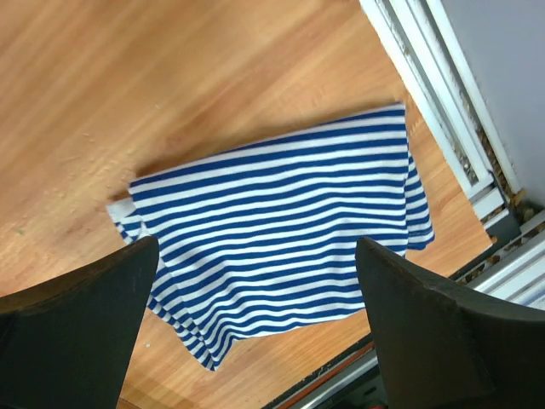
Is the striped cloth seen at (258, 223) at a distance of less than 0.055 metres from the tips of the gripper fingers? No
